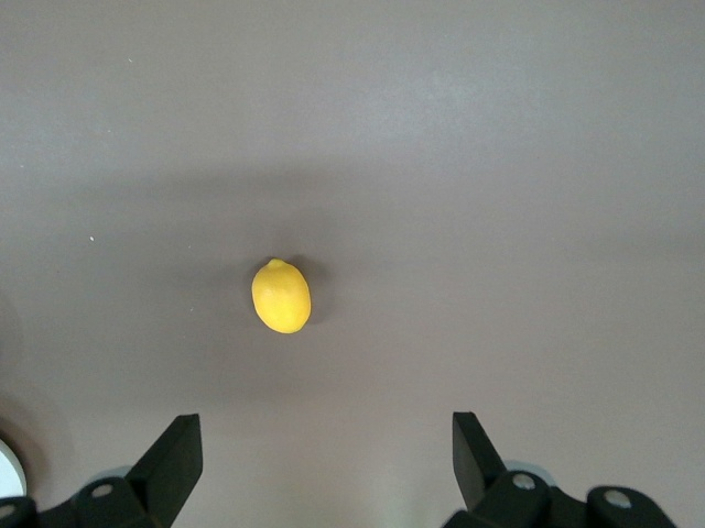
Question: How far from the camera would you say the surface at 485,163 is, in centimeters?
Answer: From the lens, the surface at 485,163 is about 49.9 centimeters away.

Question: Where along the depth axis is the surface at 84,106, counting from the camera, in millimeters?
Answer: The distance from the camera to the surface at 84,106 is 475 millimeters.

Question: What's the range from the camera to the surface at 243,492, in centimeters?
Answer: The surface at 243,492 sits 62.7 centimeters from the camera.

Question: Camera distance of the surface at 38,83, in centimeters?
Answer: In camera coordinates, the surface at 38,83 has a depth of 46.8 centimeters.

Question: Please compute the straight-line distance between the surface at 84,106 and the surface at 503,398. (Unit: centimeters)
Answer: distance from the surface at 84,106 to the surface at 503,398 is roughly 63.8 centimeters

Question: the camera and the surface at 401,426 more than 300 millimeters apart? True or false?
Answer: True

